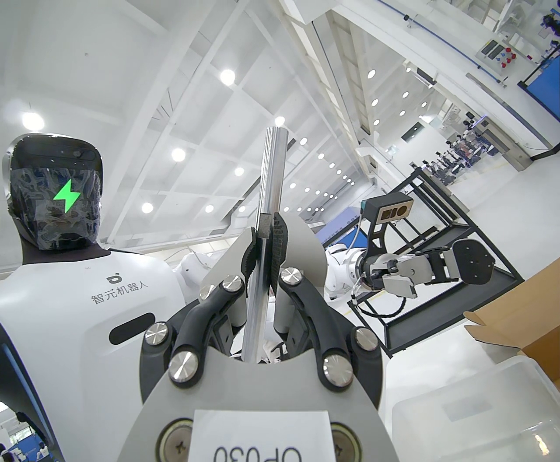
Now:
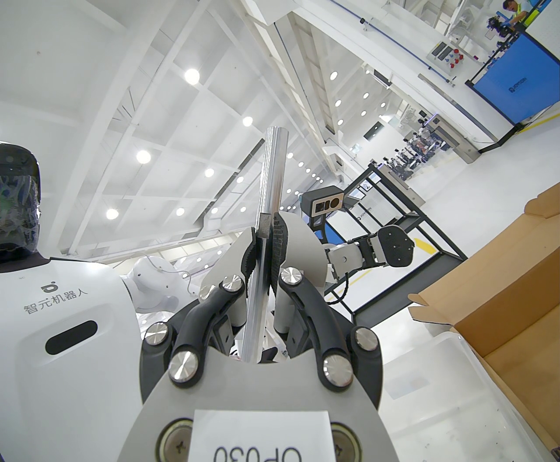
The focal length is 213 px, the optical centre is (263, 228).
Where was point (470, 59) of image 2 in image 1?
[523, 58]
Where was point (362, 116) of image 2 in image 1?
[401, 116]
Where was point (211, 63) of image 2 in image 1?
[247, 63]
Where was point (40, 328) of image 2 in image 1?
[105, 319]
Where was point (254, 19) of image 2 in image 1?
[291, 19]
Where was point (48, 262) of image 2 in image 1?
[109, 253]
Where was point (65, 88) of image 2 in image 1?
[114, 88]
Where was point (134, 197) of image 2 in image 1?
[168, 192]
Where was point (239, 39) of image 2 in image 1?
[277, 39]
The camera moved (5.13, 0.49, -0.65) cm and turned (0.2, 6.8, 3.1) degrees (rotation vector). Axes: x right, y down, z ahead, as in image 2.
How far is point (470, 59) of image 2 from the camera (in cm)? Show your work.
Match in image 1: (523, 58)
Lens distortion: too large to triangulate
Estimated depth: about 242.6 cm
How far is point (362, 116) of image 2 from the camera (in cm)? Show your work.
Match in image 1: (401, 116)
Lens distortion: too large to triangulate
Estimated depth: about 533.3 cm
